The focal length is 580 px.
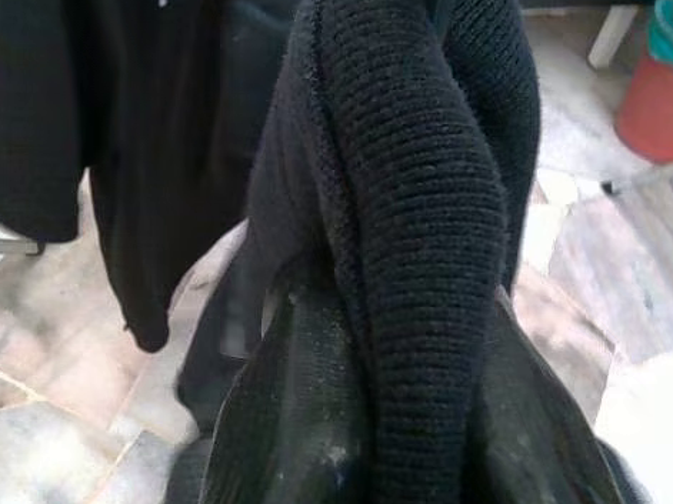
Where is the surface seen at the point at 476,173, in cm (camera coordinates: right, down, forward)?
(1.5, -0.8, 6.0)

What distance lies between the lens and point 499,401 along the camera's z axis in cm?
5.8

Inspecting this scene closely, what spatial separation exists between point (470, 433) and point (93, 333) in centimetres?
88.4

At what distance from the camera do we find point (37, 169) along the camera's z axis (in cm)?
39.1

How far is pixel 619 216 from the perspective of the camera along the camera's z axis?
1.055 meters

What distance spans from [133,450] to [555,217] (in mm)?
788

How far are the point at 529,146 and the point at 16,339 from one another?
2.986 feet

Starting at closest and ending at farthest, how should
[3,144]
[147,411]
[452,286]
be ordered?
[452,286], [3,144], [147,411]

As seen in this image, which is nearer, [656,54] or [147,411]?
[147,411]

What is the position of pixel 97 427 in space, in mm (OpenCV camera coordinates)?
(-318, 234, 772)

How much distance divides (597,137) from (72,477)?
1.115 m

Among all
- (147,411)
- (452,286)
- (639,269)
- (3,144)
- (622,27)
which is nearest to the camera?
(452,286)

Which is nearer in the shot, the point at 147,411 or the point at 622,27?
the point at 147,411

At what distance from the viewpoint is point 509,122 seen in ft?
0.292

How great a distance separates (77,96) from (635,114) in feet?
3.548

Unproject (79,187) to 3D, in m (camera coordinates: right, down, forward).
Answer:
(-0.188, -0.047, 0.419)

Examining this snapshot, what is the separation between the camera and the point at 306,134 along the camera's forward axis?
70 millimetres

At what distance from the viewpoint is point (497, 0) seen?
7.9 cm

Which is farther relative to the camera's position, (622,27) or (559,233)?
(622,27)

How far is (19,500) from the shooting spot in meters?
0.714

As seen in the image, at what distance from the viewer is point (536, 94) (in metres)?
0.090

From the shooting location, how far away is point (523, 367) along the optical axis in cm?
6.2

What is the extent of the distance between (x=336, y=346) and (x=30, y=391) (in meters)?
0.866
